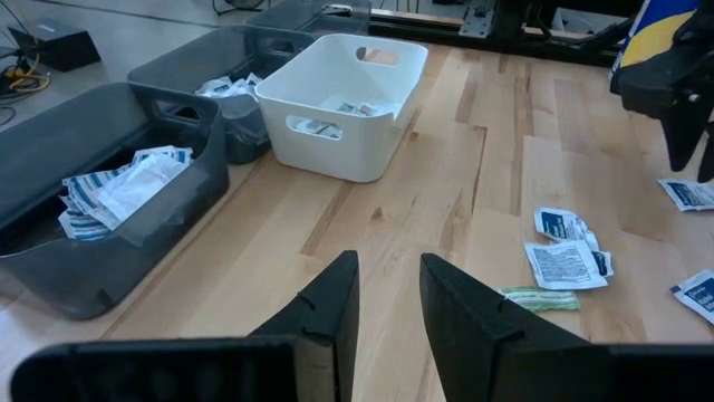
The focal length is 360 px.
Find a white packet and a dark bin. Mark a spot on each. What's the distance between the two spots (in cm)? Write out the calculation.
White packet: at (563, 264), depth ≈ 29.2 cm
Dark bin: at (80, 139), depth ≈ 33.2 cm
Gap in the image plane ≈ 43.9 cm
Depth gap = 33.2 - 29.2 = 4.0 cm
Straight-line distance = √(gap in the image plane² + depth gap²) = √(43.9² + 4.0²) = 44.1 cm
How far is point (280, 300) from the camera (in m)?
0.28
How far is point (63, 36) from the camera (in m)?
2.17
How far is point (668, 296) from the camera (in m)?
0.28
